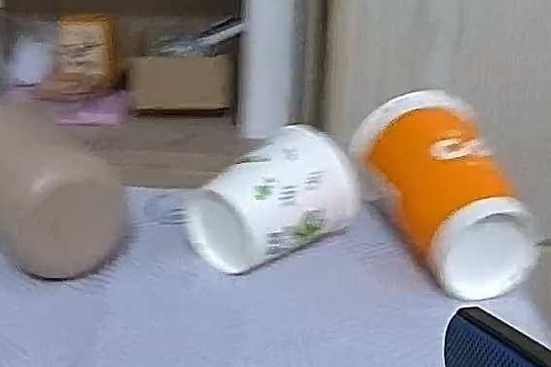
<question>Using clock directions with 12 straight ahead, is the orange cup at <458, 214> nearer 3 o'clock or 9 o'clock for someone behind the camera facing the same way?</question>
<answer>3 o'clock</answer>
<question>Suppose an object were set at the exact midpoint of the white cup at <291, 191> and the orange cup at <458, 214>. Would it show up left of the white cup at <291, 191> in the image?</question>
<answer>no</answer>
